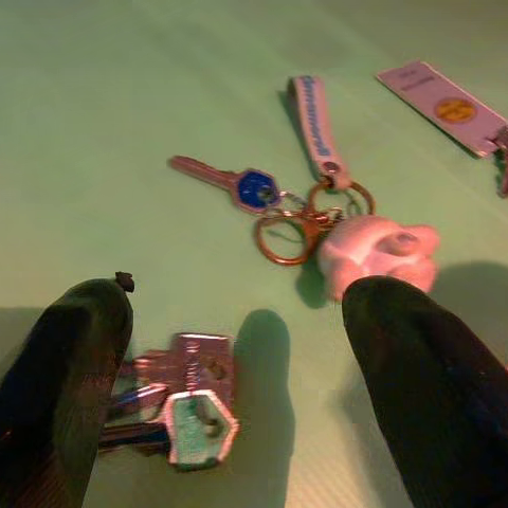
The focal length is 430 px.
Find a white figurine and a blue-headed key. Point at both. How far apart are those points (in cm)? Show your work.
White figurine: at (365, 246), depth ≈ 15.8 cm
Blue-headed key: at (253, 187), depth ≈ 19.1 cm
Difference across the image ≈ 4.6 cm
Depth difference = 19.1 - 15.8 = 3.3 cm
Straight-line distance = √(difference across the image² + depth difference²) = √(4.6² + 3.3²) = 5.7 cm
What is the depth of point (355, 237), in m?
0.160
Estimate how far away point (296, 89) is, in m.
0.222
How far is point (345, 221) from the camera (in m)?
0.170
